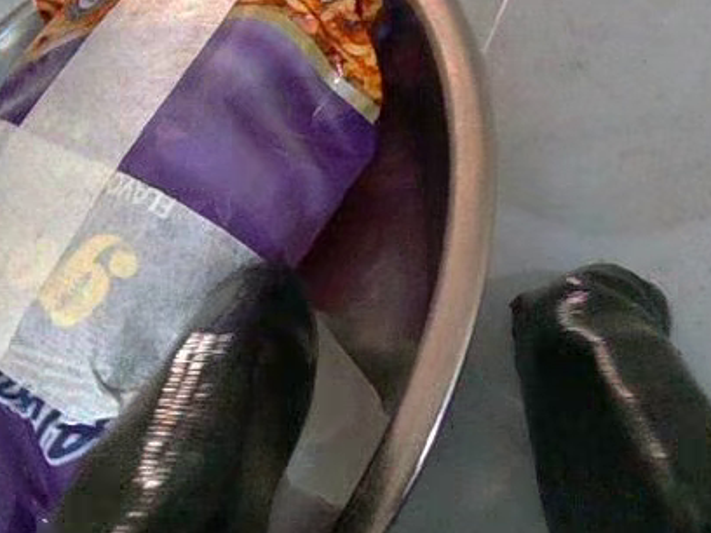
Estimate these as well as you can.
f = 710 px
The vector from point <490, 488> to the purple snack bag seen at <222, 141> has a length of 63 mm.
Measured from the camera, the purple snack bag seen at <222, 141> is 105 mm away.
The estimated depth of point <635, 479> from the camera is 62 mm.
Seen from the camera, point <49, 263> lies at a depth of 106 mm.
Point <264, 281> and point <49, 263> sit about 41 mm from each other.
